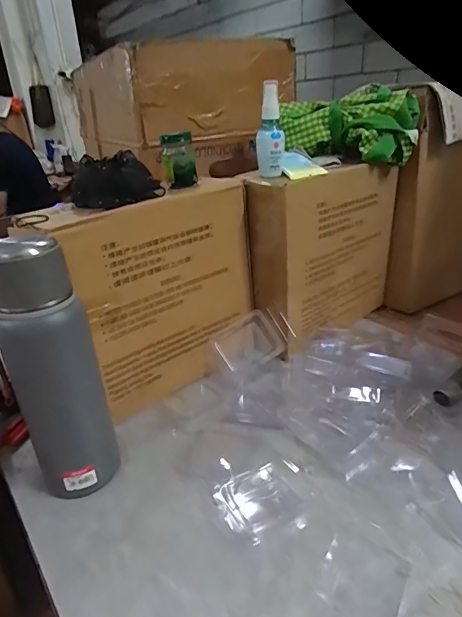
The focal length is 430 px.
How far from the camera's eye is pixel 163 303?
1.868 ft

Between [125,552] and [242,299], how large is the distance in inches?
14.71

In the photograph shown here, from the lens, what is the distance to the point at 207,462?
496 millimetres

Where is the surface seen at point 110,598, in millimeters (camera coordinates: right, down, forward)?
(-103, 248, 368)

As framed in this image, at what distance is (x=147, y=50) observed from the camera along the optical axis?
0.681 m

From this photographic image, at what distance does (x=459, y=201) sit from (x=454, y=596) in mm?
650

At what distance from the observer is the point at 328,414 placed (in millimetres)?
532

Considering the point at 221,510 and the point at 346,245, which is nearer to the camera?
the point at 221,510

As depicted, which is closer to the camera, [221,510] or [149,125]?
[221,510]

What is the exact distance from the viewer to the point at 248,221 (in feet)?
2.048

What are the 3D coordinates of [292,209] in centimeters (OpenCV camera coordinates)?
(8.3, -13.3, 58.1)

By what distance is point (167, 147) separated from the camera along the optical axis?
568mm

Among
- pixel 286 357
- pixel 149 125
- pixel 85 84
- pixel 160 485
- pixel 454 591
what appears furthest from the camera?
pixel 85 84

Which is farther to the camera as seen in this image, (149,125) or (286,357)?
(149,125)

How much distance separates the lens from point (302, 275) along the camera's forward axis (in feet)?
2.102

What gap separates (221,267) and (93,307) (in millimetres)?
197

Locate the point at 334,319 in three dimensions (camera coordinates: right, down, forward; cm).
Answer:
(17.7, 1.9, 73.2)

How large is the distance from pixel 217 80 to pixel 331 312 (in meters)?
0.454

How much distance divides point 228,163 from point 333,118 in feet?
0.722

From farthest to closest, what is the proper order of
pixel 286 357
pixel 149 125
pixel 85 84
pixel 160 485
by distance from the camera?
pixel 85 84
pixel 149 125
pixel 286 357
pixel 160 485

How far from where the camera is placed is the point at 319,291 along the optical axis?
2.242 ft

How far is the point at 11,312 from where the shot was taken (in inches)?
14.87

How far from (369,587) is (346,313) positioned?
1.528 ft
